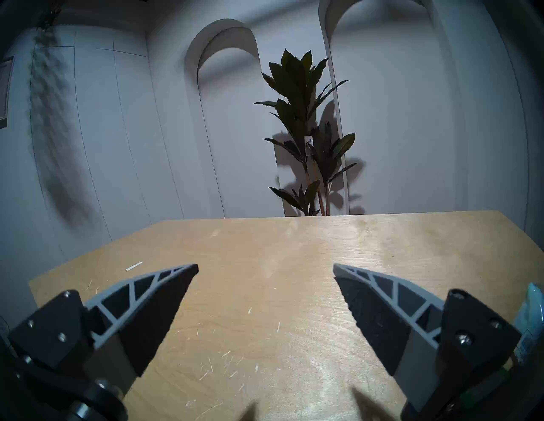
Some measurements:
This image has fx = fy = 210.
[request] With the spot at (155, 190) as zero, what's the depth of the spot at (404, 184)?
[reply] approx. -0.56 meters
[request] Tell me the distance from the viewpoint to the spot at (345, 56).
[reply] approx. 1.37 meters
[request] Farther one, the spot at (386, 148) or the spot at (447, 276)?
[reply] the spot at (386, 148)
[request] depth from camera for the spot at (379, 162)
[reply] approx. 1.48 meters
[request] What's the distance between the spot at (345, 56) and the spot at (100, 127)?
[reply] approx. 2.01 meters
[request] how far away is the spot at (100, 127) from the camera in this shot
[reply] approx. 1.50 meters
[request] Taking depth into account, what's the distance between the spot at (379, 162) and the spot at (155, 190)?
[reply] approx. 2.03 meters
